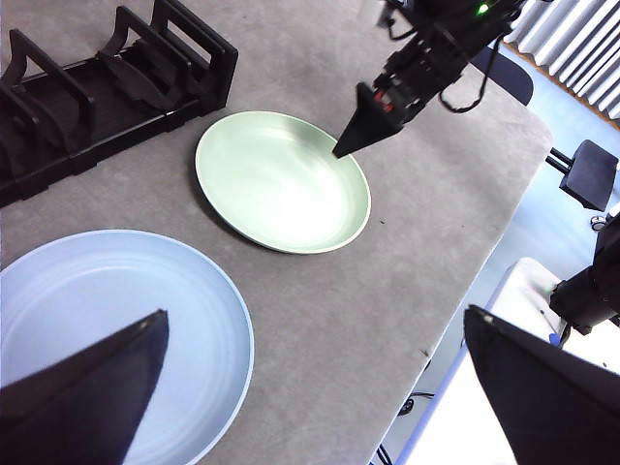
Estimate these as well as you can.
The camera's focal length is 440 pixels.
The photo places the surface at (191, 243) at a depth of 16.4 inches.
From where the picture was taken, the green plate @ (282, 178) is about 19.9 inches away.
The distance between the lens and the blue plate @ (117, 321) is 13.7 inches.
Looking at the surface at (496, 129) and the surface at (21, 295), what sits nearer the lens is the surface at (21, 295).
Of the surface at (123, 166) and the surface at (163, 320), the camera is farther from the surface at (123, 166).
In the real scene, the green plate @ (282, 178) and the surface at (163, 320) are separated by 15.3 inches, point to point.
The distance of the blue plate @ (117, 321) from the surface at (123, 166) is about 6.6 inches.
